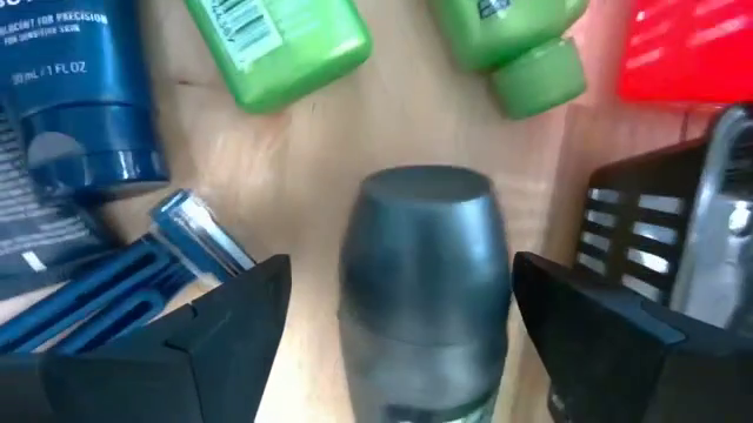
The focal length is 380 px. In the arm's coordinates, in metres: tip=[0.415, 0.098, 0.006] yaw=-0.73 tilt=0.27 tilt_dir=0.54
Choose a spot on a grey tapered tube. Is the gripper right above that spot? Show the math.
Grey tapered tube: at (425, 270)
Going straight down, the gripper lands at: (412, 277)
Gap right in the image ≈ -0.002 m
Gap up in the image ≈ 0.010 m
Image right, in the arm's axes = (cos(yaw), sin(yaw)) = (cos(-0.73), sin(-0.73)) = (0.745, -0.667)
Image up, in the arm's axes = (-sin(yaw), cos(yaw)) = (0.667, 0.745)
Move = gap right × image right + gap up × image up = -0.002 × (0.745, -0.667) + 0.010 × (0.667, 0.745) = (0.005, 0.009) m
New position = tip + move = (0.415, 0.098) + (0.005, 0.009) = (0.420, 0.107) m
Distance to move = √(0.005² + 0.009²) = 0.010 m
Lined up (within 0.02 m)? 0.010 < 0.02, so yes
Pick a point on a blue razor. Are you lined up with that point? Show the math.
Blue razor: at (106, 293)
Going straight down, the gripper lands at: (412, 277)
Gap right in the image ≈ -0.085 m
Gap up in the image ≈ -0.004 m
Image right, in the arm's axes = (cos(yaw), sin(yaw)) = (cos(-0.73), sin(-0.73)) = (0.745, -0.667)
Image up, in the arm's axes = (-sin(yaw), cos(yaw)) = (0.667, 0.745)
Move = gap right × image right + gap up × image up = -0.085 × (0.745, -0.667) + (-0.004) × (0.667, 0.745) = (-0.066, 0.054) m
New position = tip + move = (0.415, 0.098) + (-0.066, 0.054) = (0.349, 0.152) m
Distance to move = √((-0.066)² + 0.054²) = 0.085 m
Lined up (within 0.02 m)? 0.085 ≥ 0.02, so no
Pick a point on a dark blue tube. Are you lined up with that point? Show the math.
Dark blue tube: at (71, 106)
Going straight down, the gripper lands at: (412, 277)
Gap right in the image ≈ -0.082 m
Gap up in the image ≈ 0.045 m
Image right, in the arm's axes = (cos(yaw), sin(yaw)) = (cos(-0.73), sin(-0.73)) = (0.745, -0.667)
Image up, in the arm's axes = (-sin(yaw), cos(yaw)) = (0.667, 0.745)
Move = gap right × image right + gap up × image up = -0.082 × (0.745, -0.667) + 0.045 × (0.667, 0.745) = (-0.031, 0.088) m
New position = tip + move = (0.415, 0.098) + (-0.031, 0.088) = (0.384, 0.186) m
Distance to move = √((-0.031)² + 0.088²) = 0.093 m
Lined up (within 0.02 m)? 0.093 ≥ 0.02, so no
